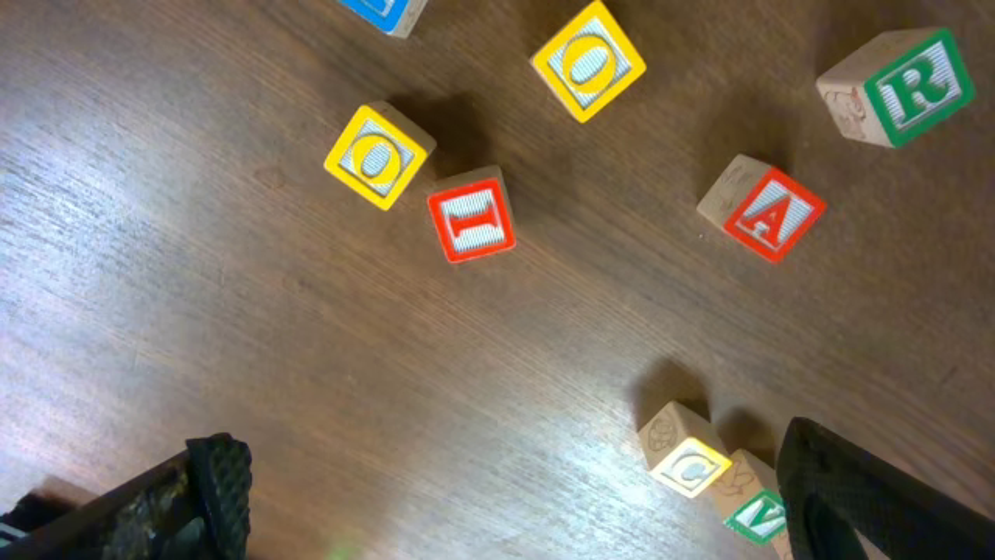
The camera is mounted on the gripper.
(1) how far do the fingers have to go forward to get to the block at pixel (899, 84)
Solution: Roughly 4.8 in
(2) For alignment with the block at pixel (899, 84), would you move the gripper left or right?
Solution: Right
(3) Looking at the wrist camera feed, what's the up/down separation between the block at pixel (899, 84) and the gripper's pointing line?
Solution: 2.2 in up
